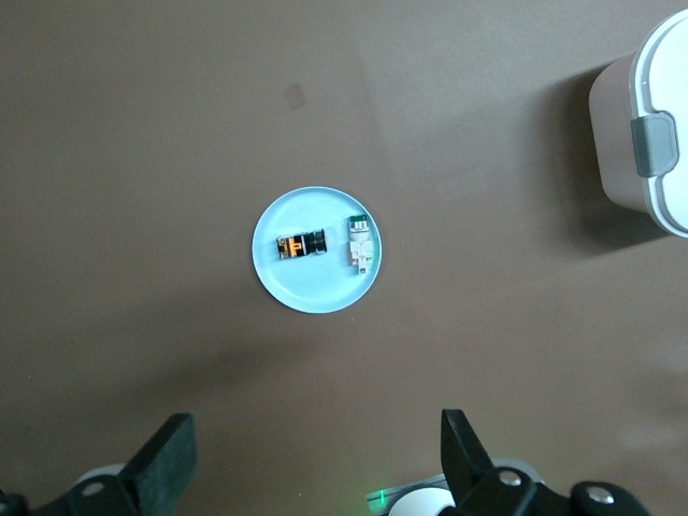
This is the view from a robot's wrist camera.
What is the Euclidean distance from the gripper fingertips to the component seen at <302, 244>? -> 426 millimetres
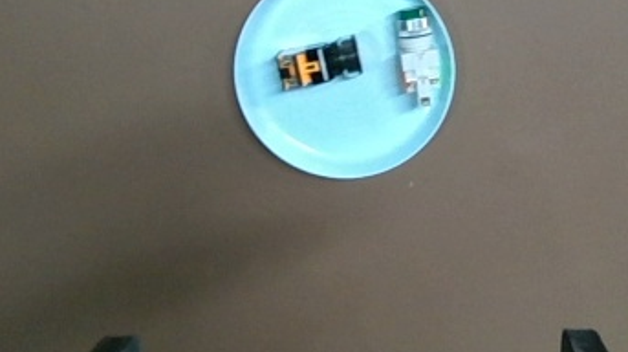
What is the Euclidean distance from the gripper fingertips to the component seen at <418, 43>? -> 424 millimetres
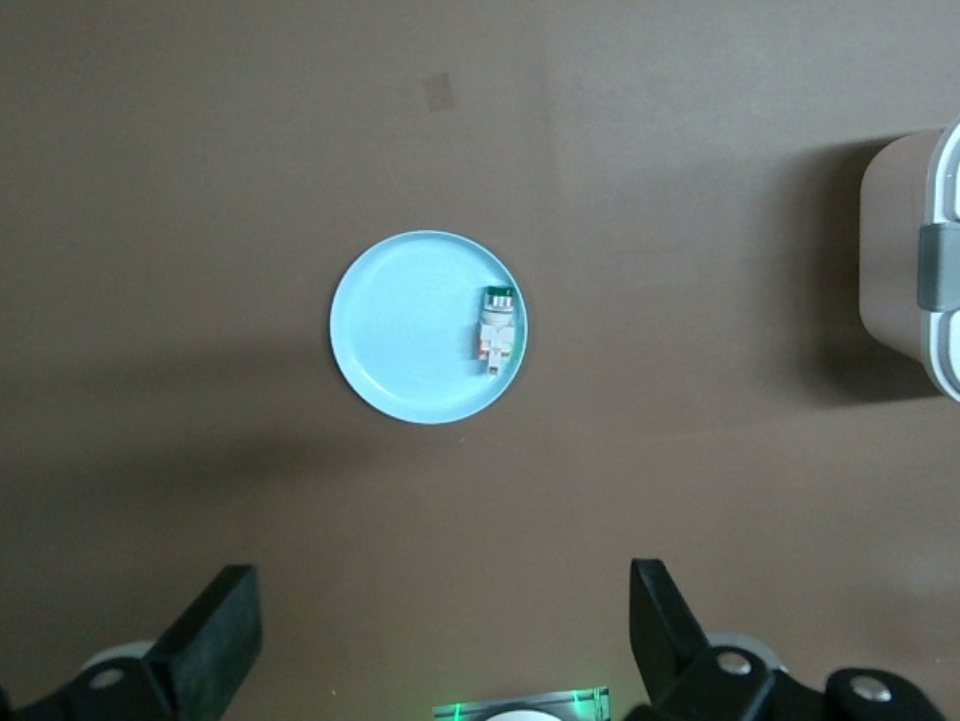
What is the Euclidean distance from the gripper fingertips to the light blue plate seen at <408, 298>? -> 443 millimetres
